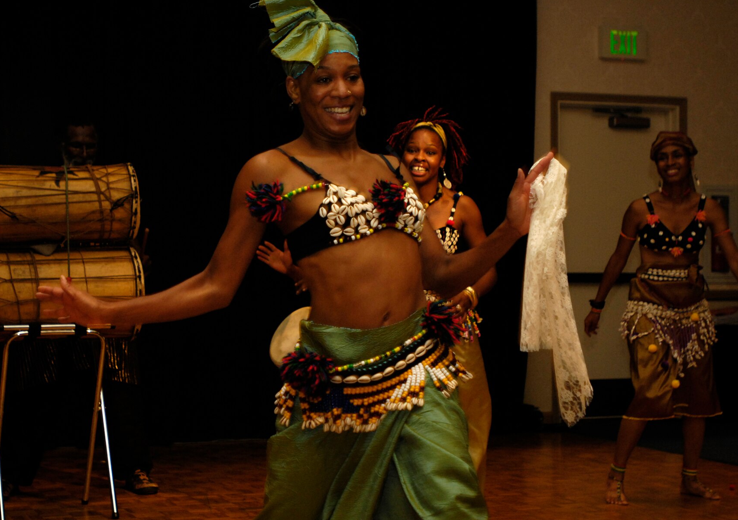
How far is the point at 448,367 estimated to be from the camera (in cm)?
256

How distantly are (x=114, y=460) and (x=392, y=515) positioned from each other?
3449 mm

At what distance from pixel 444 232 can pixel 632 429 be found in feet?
5.29

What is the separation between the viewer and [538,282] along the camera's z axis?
390cm

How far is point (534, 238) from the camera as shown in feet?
11.3

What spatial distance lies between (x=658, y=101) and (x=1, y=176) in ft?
18.1

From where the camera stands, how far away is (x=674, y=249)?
5256 mm

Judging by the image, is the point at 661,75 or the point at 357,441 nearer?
the point at 357,441

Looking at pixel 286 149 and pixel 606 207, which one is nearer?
pixel 286 149

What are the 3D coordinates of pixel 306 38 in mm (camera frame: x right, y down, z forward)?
(-161, -569, 2657)

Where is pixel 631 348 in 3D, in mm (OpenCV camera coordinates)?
(1342, 454, 5284)

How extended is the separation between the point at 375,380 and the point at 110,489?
2.64m

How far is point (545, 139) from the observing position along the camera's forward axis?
8.14 m

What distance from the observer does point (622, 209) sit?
839 centimetres

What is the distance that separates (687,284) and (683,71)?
3867 mm

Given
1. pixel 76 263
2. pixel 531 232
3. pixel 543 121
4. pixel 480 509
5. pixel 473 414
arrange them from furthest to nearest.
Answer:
pixel 543 121 > pixel 76 263 > pixel 473 414 > pixel 531 232 > pixel 480 509

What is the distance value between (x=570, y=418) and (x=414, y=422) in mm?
2344

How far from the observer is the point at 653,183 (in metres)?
8.44

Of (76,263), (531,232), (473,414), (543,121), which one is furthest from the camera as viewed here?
(543,121)

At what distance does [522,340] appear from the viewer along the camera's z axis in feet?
13.6

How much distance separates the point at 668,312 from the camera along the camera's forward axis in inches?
205

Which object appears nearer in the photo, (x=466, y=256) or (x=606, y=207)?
(x=466, y=256)

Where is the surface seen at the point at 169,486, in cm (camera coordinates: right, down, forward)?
(-108, 123, 561)
